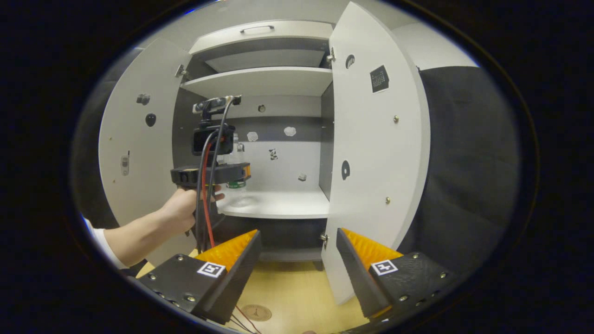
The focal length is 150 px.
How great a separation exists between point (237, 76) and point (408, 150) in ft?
1.57

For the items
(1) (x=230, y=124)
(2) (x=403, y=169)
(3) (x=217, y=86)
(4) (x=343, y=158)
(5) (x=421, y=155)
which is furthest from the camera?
(1) (x=230, y=124)

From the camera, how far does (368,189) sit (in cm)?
19.7

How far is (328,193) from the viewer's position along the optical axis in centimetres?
47.6

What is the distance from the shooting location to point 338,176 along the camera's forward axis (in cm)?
33.6

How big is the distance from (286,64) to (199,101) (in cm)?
42.9

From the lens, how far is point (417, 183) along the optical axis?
102mm

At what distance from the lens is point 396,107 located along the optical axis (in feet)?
0.40

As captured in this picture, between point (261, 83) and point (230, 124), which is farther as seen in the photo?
point (230, 124)

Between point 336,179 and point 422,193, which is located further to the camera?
point 336,179

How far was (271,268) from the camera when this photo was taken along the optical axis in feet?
1.54

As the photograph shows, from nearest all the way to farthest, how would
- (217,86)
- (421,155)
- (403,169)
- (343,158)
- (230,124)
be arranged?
1. (421,155)
2. (403,169)
3. (343,158)
4. (217,86)
5. (230,124)

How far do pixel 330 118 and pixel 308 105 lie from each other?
201 millimetres

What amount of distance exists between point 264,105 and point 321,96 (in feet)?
0.83

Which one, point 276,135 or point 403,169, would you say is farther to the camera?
point 276,135

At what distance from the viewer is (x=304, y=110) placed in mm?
595

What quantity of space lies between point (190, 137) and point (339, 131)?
51.1 cm

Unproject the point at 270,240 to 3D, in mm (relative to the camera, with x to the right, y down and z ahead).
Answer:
(-112, 330, 543)

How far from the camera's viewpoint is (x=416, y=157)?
0.333 ft

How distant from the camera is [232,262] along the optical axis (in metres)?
0.08

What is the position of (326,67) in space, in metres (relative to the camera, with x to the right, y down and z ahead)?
(0.105, -0.418, 0.400)

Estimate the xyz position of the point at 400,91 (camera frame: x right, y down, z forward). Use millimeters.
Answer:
(108, -95, 105)

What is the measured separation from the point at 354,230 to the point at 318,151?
460 millimetres
